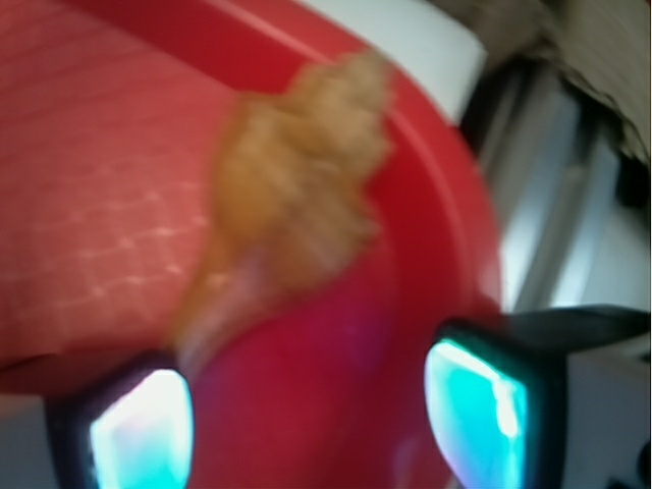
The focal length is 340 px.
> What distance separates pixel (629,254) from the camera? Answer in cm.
11.2 cm
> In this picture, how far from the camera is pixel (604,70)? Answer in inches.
2.9 in
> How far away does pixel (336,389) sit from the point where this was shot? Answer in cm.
7.5 cm
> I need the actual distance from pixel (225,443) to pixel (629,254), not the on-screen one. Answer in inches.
5.8 in
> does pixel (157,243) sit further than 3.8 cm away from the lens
yes
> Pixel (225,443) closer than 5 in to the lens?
yes
